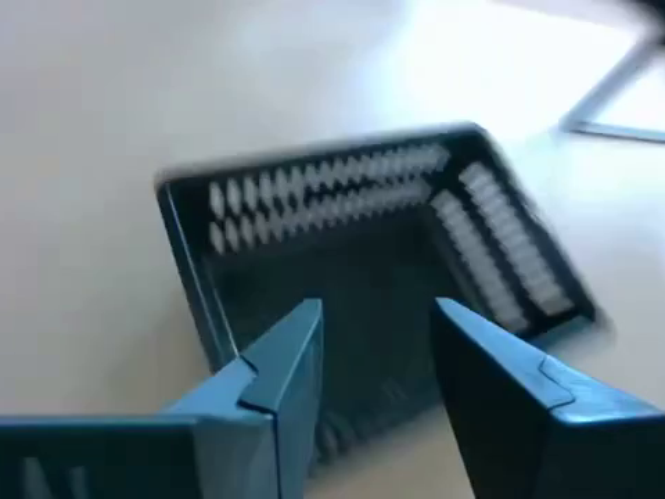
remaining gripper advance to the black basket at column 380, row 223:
13 centimetres
